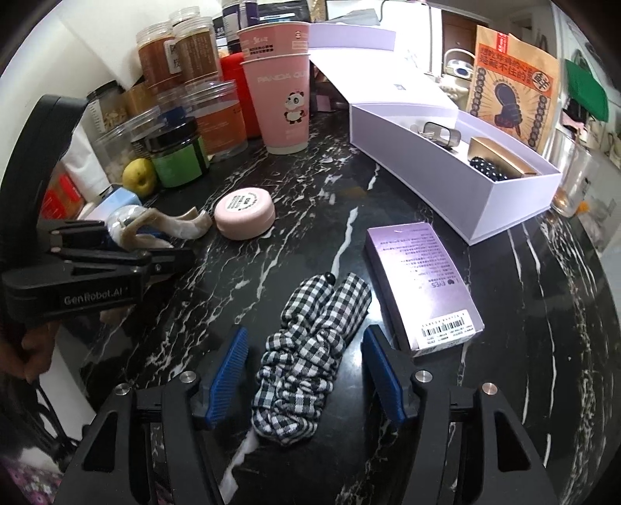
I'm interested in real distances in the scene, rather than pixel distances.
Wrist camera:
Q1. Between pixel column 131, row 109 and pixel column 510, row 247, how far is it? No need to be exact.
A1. around 53 cm

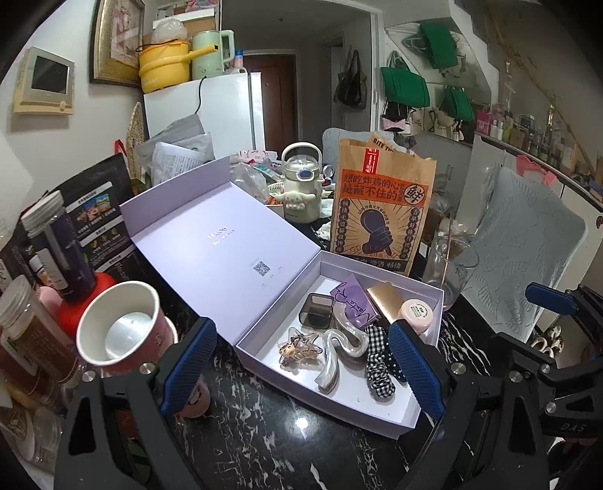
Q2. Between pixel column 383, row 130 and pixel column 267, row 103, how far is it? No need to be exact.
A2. around 241 cm

